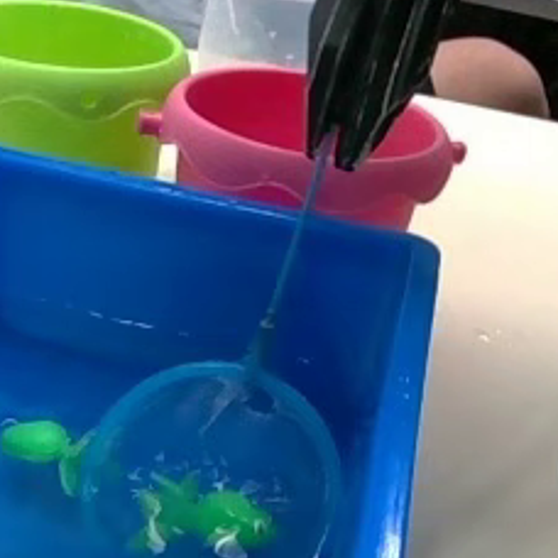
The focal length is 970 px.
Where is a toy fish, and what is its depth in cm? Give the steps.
Position in the image: (223, 517)
Edges: (143, 511), (275, 524)
Size in pixels = √((275 − 143)² + (524 − 511)²) = 133 px
Physical size ≈ 3.8 cm
Depth = focal length × physical size / size in pixels = 970 × 3.8 / 133 = 27.7 cm
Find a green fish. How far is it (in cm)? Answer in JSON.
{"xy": [45, 441], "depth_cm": 29.9}
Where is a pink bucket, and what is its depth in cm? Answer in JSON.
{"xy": [233, 160], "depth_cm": 31.9}
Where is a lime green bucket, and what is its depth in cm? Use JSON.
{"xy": [50, 77], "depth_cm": 36.3}
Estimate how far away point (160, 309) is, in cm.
32.8
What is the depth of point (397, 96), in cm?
29.2
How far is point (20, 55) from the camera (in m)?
0.462
